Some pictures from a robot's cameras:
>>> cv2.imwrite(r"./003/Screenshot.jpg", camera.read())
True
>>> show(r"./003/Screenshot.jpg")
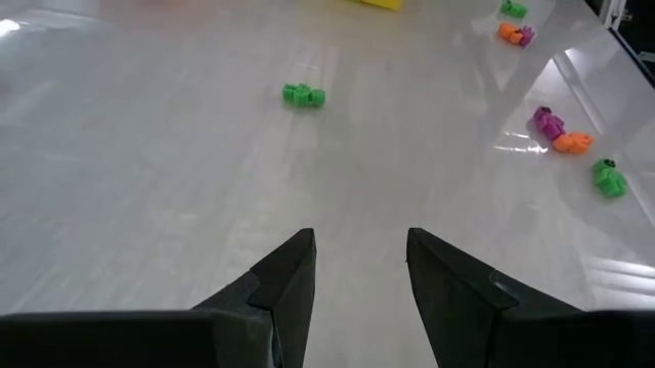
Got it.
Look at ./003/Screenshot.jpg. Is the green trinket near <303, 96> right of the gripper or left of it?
left
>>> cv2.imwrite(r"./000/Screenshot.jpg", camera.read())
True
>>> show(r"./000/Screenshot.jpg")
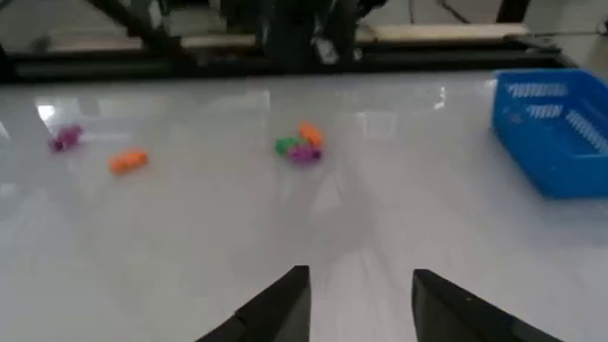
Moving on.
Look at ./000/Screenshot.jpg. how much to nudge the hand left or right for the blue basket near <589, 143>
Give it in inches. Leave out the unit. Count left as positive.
-10.7
